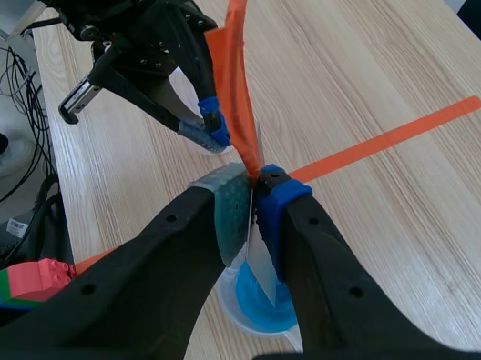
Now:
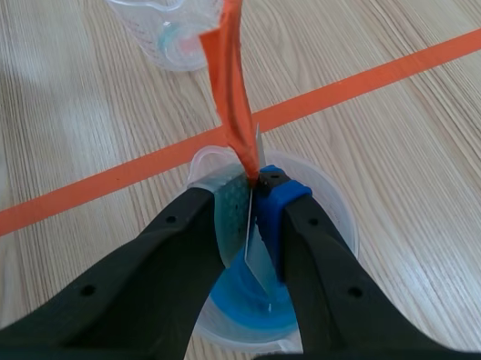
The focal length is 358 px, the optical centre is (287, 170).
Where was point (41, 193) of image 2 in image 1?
[121, 242]
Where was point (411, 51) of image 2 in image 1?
[371, 136]
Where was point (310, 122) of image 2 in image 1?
hidden
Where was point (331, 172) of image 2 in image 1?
hidden
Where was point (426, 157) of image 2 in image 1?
[380, 214]
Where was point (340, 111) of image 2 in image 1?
[322, 181]
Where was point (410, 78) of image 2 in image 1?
[370, 156]
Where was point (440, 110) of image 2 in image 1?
[390, 180]
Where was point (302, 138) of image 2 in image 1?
hidden
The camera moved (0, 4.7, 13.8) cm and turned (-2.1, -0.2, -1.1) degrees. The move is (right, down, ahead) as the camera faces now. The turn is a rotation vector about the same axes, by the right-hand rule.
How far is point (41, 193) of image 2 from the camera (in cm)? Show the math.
Same point in image 1: (121, 242)
Lens distortion: small
Corrected for the turn = (121, 242) rotated by (2.1, 0.2, 1.1) degrees = (122, 225)
Parallax in x = 122 - 41 = 81 px
Pixels from centre = 122 - 287 = -165 px
Depth = (focal length · move right - pixels from centre · move ahead) / parallax = (358 · 0 - (-165) · 13.8) / 81 = (0 - (-2277)) / 81 = 2277 / 81 = 28.1 cm
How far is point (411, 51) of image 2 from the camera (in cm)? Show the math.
Same point in image 1: (371, 136)
Lens distortion: small
Corrected for the turn = (371, 136) rotated by (2.1, 0.2, 1.1) degrees = (373, 124)
Parallax in y = 124 - 51 = 73 px
Pixels from centre = 124 - 170 = -46 px
Depth = (focal length · move down - pixels from centre · move ahead) / parallax = (358 · 4.7 - (-46) · 13.8) / 73 = (1682.6 - (-634.8)) / 73 = 2317.4 / 73 = 31.7 cm
